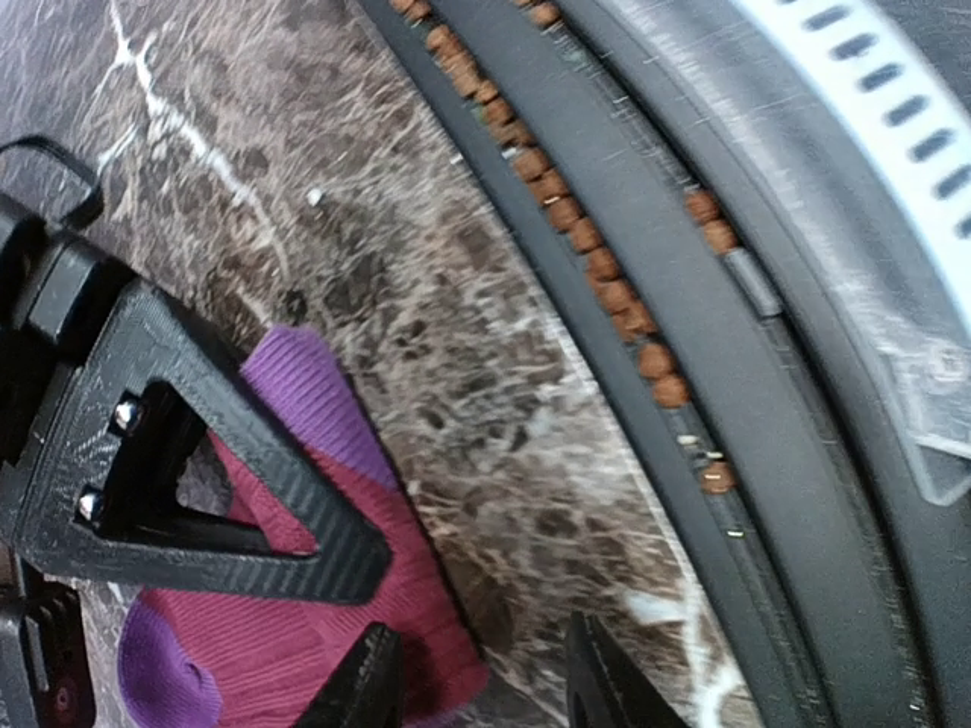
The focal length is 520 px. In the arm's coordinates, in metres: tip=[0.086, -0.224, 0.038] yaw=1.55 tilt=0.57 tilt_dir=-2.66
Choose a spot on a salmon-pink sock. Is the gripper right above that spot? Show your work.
Salmon-pink sock: at (207, 660)
Where the gripper would land: (520, 593)
Offset right in the image ≈ -0.099 m
Offset up in the image ≈ -0.035 m
Image right, in the arm's axes = (cos(yaw), sin(yaw)) = (cos(1.55), sin(1.55)) = (0.021, 1.000)
Image up, in the arm's axes = (-sin(yaw), cos(yaw)) = (-1.000, 0.021)
Move = offset right × image right + offset up × image up = -0.099 × (0.021, 1.000) + (-0.035) × (-1.000, 0.021) = (0.033, -0.100) m
New position = tip + move = (0.086, -0.224) + (0.033, -0.100) = (0.119, -0.324) m
Length of the move = √(0.033² + (-0.100)²) = 0.105 m
Lined up (within 0.02 m)? 0.105 ≥ 0.02, so no
